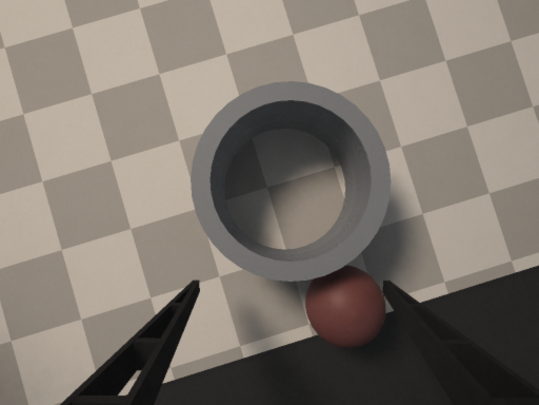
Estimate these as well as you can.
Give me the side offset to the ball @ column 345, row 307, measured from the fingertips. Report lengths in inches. 1 inch right to line up with the ball @ column 345, row 307.
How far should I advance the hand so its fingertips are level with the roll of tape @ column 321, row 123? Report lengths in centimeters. The roll of tape @ column 321, row 123 is 3 centimeters ahead.
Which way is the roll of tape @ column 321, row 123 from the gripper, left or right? I'm going with right.
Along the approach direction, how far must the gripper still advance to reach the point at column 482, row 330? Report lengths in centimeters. 3 centimeters more.
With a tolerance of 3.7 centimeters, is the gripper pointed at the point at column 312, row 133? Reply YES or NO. NO
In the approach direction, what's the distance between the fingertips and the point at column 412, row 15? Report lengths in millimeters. 78 millimeters from the fingertips.
